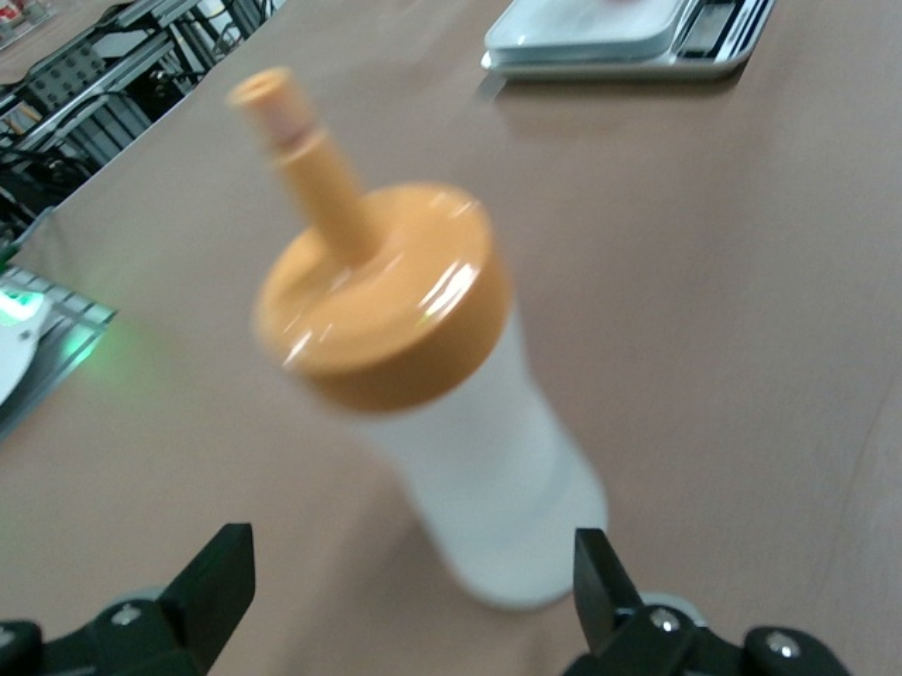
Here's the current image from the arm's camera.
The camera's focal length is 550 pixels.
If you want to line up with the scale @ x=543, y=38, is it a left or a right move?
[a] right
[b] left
[a]
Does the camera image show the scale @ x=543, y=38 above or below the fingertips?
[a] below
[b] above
[b]
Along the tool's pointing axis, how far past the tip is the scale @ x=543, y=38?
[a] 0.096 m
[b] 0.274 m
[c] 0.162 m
[b]
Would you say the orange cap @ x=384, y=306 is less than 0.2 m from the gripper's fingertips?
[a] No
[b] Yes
[b]
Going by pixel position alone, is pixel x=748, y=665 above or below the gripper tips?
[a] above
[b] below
[b]
